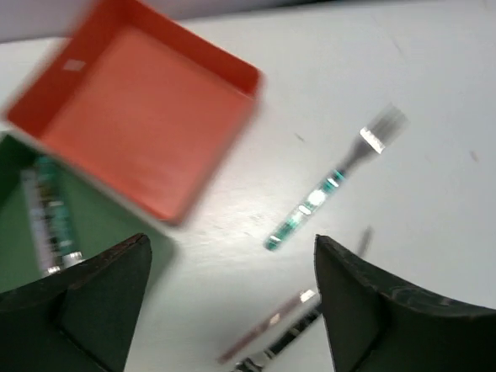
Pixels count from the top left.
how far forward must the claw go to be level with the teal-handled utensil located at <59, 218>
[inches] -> Roughly 5.4 inches.
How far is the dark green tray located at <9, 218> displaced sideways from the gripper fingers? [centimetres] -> Left by 25.7 centimetres.
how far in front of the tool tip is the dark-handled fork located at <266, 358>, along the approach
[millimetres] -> Roughly 13 millimetres.
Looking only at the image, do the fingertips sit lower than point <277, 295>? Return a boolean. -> False.
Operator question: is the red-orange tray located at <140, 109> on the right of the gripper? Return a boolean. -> False
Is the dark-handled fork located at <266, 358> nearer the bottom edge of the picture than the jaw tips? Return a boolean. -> True.
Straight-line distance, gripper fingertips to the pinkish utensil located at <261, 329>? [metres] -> Roughly 0.230 metres.
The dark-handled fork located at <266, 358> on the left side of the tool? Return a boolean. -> False
